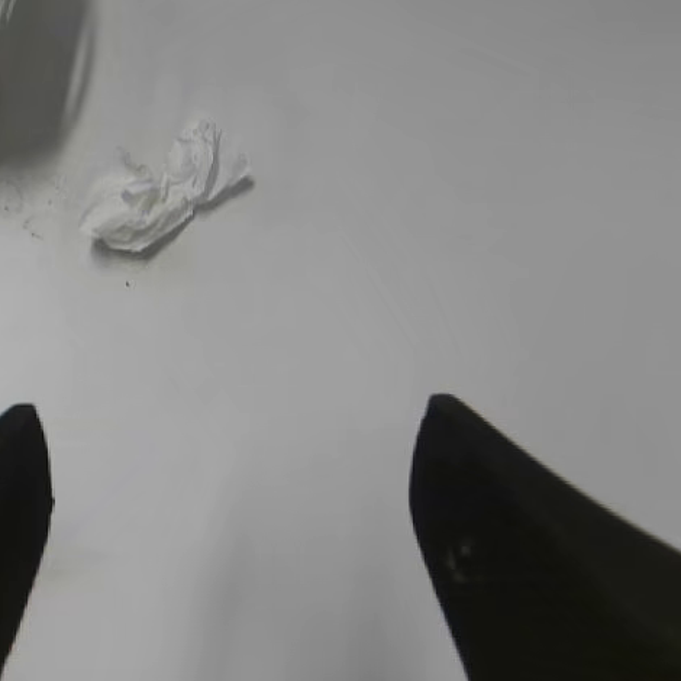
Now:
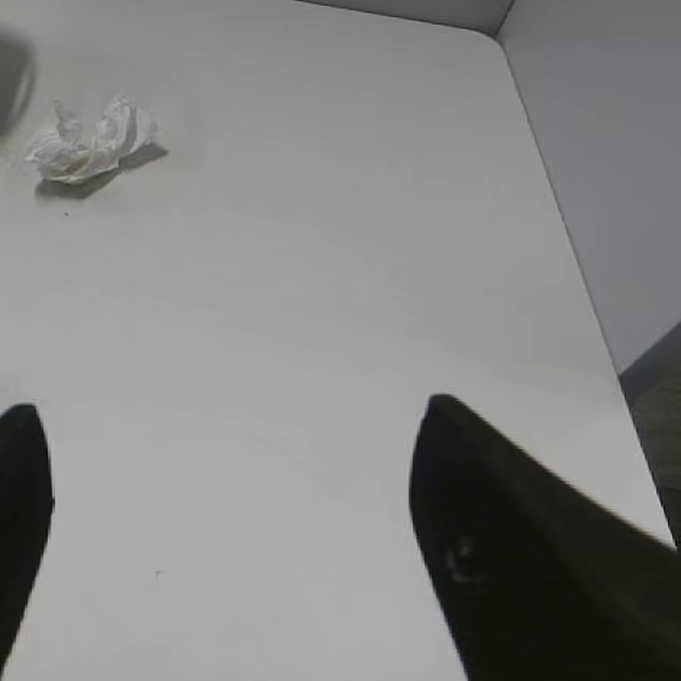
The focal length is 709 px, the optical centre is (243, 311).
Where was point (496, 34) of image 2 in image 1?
out of view
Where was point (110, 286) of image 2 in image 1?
[173, 394]
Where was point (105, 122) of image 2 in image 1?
[180, 153]
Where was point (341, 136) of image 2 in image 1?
[474, 160]
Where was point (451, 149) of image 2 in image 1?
[610, 186]
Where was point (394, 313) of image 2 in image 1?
hidden
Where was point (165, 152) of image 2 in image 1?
[253, 184]
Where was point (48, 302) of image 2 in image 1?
[102, 415]
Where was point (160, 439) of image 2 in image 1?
[213, 603]
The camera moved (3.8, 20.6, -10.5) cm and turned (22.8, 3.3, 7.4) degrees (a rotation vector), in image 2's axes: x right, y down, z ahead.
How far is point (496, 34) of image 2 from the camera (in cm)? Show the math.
Match in image 1: out of view, so can't triangulate
Depth by eye ≈ 69.0 cm
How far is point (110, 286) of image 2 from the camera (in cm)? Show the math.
Match in image 1: (173, 394)
Lens distortion: small
Without the rotation = (173, 394) rotated by (-22.8, -3.3, -7.4) degrees = (151, 726)
Parallax in y = 726 − 286 = 440 px
Pixels from centre = 726 − 311 = 415 px
Depth = (focal length × move down − pixels from centre × move ahead) ÷ parallax = (709 × 20.6 − 415 × (-10.5)) ÷ 440 = (14605.4 − (-4357.5)) ÷ 440 = 18962.9 ÷ 440 = 43.1 cm
